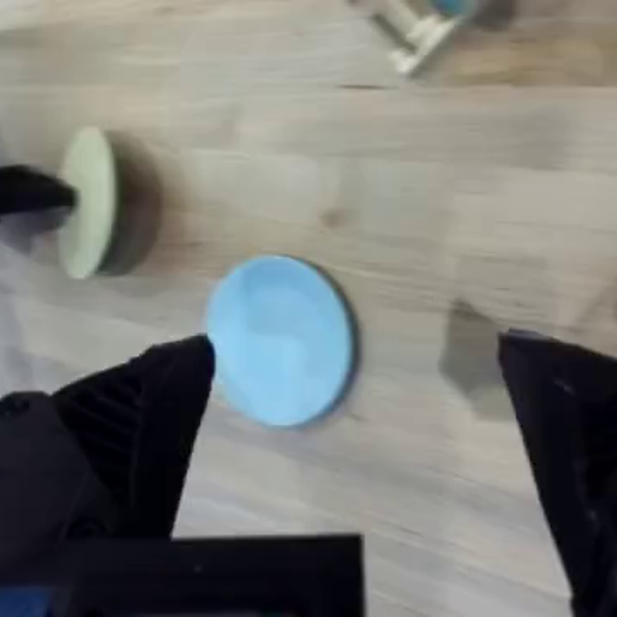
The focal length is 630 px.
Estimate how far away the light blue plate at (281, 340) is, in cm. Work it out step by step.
Real span ≈ 11.6 cm
Edge pixels: (263, 255), (303, 423)
Span in the image = √((303 − 263)² + (423 − 255)²) = 173 px
Distance from the camera = focal length × real span / span in the image = 630 × 11.6 / 173 = 42.2 cm
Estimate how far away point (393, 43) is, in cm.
38.7
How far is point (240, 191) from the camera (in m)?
0.440
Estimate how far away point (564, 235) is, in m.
0.347
